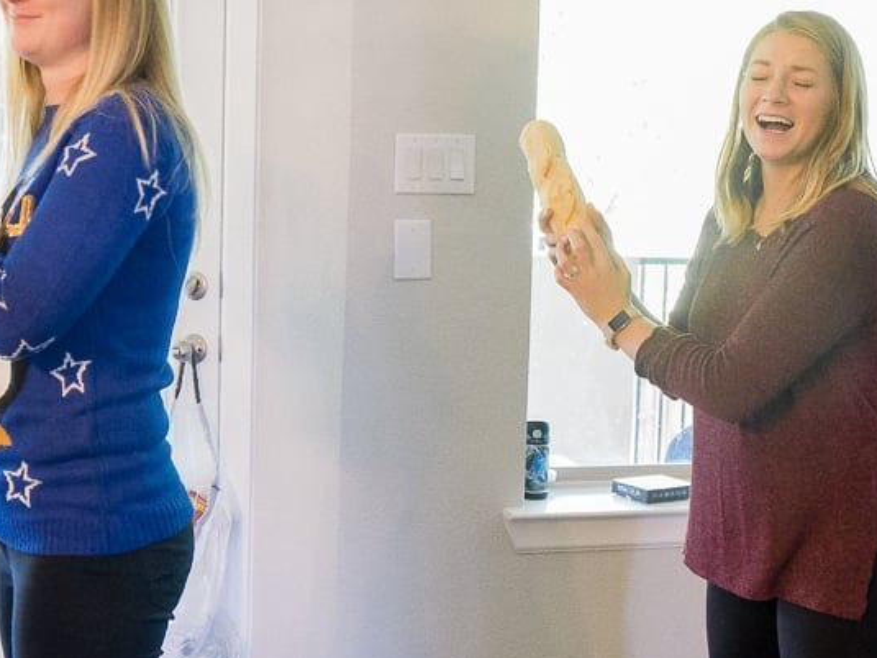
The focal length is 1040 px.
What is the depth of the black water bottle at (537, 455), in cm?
206.8
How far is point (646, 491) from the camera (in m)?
2.09
